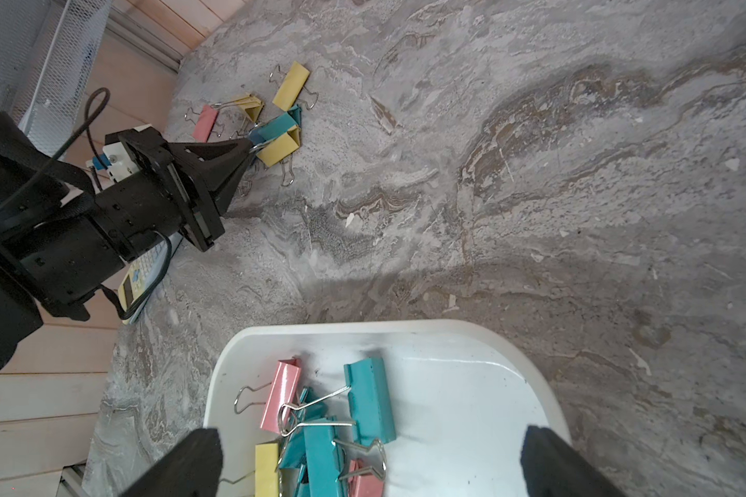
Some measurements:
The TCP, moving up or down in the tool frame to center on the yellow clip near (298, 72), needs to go 3.1 inches up.
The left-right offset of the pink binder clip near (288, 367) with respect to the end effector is 2.8 inches to the left.
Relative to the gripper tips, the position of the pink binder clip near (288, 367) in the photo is higher.
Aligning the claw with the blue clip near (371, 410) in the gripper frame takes 0.1 inches to the left and 4.2 inches down.
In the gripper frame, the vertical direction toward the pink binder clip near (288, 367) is down.
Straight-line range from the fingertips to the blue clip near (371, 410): 5.7 inches.
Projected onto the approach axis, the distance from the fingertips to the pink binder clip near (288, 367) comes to 5.8 inches.
